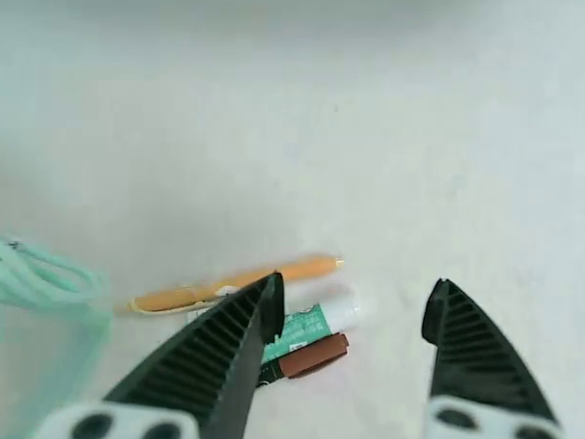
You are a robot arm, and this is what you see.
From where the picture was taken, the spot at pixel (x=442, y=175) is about twenty-eight centimetres away.
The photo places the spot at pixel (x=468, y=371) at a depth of nine centimetres.
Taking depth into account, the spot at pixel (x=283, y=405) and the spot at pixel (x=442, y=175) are seventeen centimetres apart.
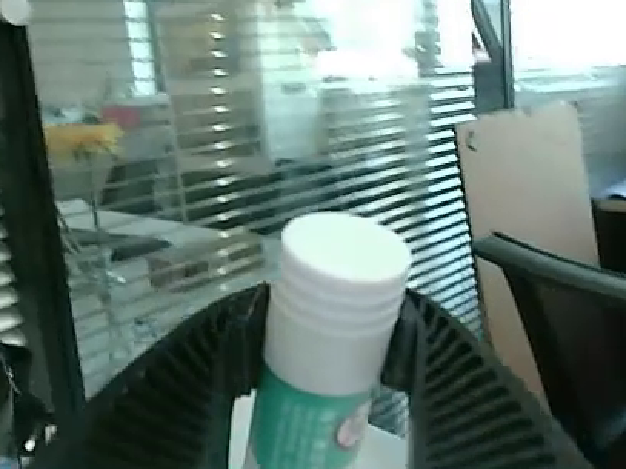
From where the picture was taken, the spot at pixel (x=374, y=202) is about one hundred eight centimetres away.
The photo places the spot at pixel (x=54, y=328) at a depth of seventy-two centimetres.
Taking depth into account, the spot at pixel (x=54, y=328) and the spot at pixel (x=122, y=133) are twenty-two centimetres apart.
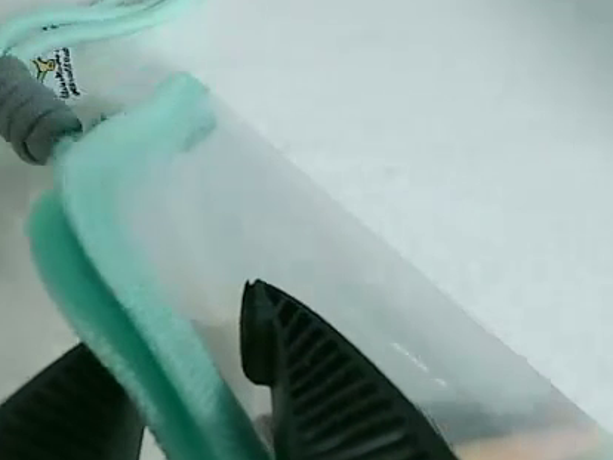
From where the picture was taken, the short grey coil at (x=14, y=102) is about sixteen centimetres away.
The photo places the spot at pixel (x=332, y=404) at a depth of eleven centimetres.
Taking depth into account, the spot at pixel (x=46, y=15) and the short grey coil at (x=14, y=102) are five centimetres apart.
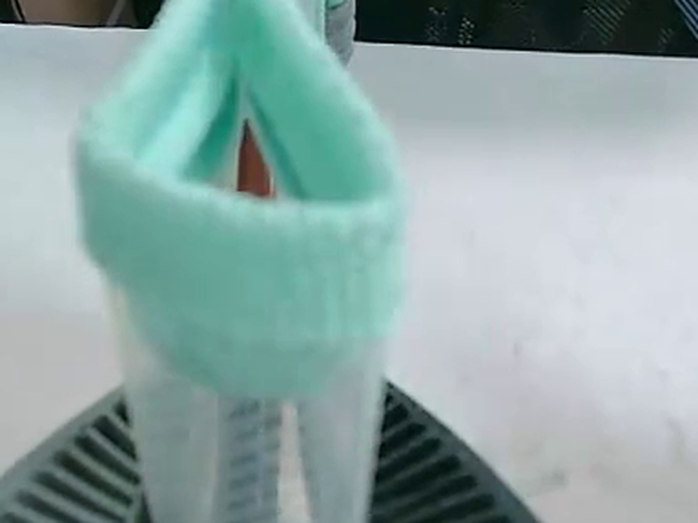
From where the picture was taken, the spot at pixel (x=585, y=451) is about twenty-eight centimetres away.
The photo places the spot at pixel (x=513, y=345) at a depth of thirty centimetres.
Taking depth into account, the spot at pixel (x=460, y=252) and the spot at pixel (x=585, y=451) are eight centimetres apart.
